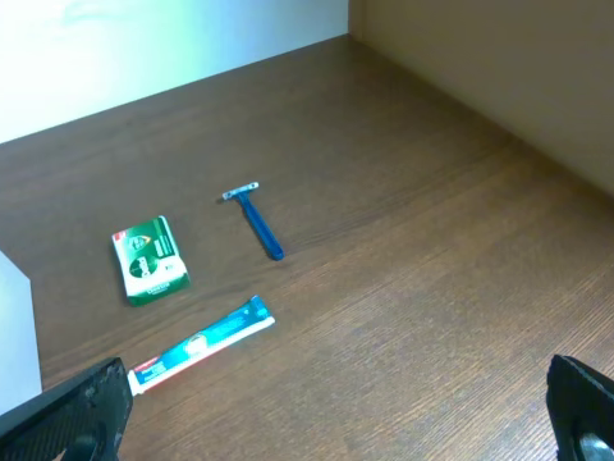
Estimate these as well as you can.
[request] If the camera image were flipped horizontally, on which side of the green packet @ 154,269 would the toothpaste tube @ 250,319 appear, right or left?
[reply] Left
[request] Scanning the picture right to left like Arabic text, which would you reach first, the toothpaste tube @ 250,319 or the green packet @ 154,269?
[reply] The toothpaste tube
